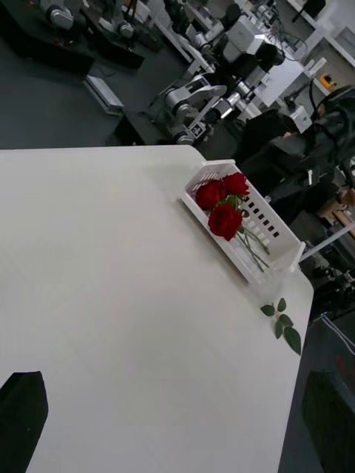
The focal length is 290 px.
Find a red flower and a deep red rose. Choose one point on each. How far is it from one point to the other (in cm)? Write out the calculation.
Red flower: pixel (238, 182), depth ~ 84.2 cm
Deep red rose: pixel (225, 220), depth ~ 73.1 cm
Difference in the image plane ~ 12.9 cm
Depth difference = 84.2 - 73.1 = 11.1 cm
Straight-line distance = sqrt(difference in the image plane**2 + depth difference**2) = sqrt(12.9**2 + 11.1**2) = 17.0 cm
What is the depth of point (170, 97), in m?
2.05
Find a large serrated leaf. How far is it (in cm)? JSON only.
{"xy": [292, 337], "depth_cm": 74.5}
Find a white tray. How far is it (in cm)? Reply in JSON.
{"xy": [290, 247], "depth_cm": 92.7}
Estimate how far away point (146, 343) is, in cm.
46.3
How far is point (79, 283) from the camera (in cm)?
45.3
